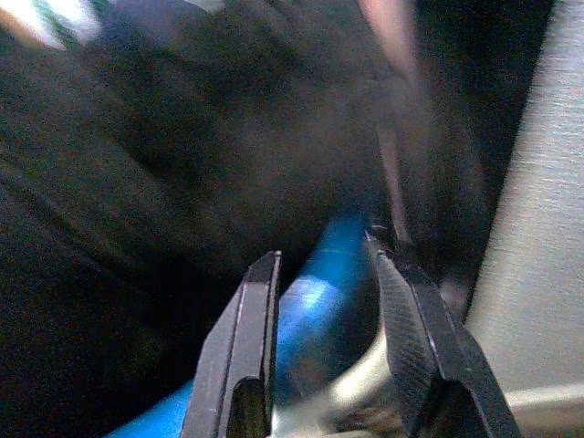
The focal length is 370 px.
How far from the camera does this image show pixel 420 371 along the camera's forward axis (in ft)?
0.234

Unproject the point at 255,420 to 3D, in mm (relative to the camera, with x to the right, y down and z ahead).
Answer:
(-7, 39, 69)

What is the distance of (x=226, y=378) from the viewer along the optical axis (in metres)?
0.066

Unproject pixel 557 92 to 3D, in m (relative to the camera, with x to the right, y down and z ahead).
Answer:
(0.132, -0.061, 0.182)

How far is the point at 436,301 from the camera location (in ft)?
0.254

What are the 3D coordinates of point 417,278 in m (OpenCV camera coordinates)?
(0.028, 0.015, 0.083)

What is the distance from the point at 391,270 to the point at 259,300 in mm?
33

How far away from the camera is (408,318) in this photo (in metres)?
0.079

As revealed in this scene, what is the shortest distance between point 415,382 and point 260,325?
0.108 feet

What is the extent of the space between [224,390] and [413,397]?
0.037m

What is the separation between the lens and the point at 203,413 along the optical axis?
2.42 inches

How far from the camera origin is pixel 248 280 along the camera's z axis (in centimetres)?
8.6

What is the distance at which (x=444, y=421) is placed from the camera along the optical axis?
0.068m

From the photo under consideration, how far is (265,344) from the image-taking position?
0.071m

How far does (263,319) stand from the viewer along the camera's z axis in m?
0.076
